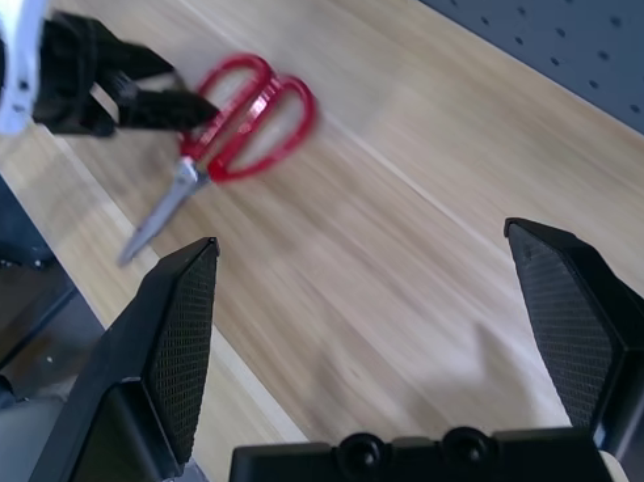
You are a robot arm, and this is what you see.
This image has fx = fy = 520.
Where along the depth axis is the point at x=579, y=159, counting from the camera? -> Around 25.6 cm.
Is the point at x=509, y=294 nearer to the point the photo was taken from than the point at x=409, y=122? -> Yes.
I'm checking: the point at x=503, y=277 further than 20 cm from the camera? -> Yes.
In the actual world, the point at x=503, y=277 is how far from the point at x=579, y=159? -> Around 7.3 cm.
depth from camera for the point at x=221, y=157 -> Around 30.9 cm.
